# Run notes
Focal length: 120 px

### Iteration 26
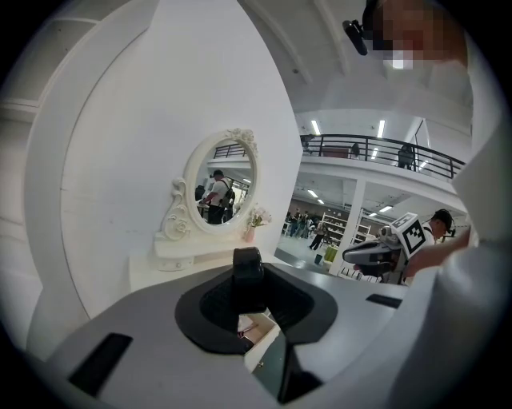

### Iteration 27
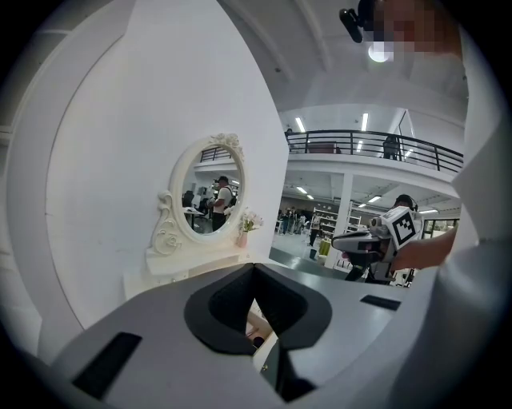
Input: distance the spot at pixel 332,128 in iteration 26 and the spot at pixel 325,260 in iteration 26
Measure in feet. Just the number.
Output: 14.9
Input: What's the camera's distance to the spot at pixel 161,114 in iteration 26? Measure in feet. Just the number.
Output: 1.3
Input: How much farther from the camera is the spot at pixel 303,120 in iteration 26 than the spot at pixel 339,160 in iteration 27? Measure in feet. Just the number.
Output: 4.1
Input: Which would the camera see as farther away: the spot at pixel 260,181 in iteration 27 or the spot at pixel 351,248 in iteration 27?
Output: spot at pixel 260,181 in iteration 27
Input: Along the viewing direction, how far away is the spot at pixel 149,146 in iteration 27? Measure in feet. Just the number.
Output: 1.3
